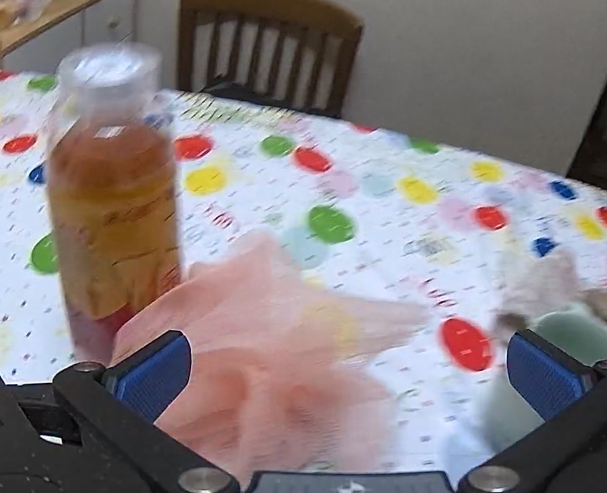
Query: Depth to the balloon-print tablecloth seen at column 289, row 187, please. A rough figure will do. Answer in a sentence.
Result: From where the picture was taken, the balloon-print tablecloth seen at column 289, row 187 is about 465 mm away.
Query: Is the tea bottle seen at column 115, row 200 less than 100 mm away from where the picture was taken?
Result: nope
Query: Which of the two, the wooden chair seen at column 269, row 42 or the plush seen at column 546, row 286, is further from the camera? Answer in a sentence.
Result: Of the wooden chair seen at column 269, row 42 and the plush seen at column 546, row 286, the more remote from the camera is the wooden chair.
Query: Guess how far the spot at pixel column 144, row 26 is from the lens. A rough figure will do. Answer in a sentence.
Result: From the viewpoint of this photo, the spot at pixel column 144, row 26 is 1131 mm away.
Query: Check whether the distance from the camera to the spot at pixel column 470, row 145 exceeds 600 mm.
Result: yep
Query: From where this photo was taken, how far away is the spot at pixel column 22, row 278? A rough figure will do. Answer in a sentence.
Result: In this image, the depth of the spot at pixel column 22, row 278 is roughly 325 mm.
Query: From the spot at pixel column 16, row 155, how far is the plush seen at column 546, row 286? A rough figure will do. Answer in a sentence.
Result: The estimated distance from the plush seen at column 546, row 286 to the spot at pixel column 16, row 155 is 511 mm.
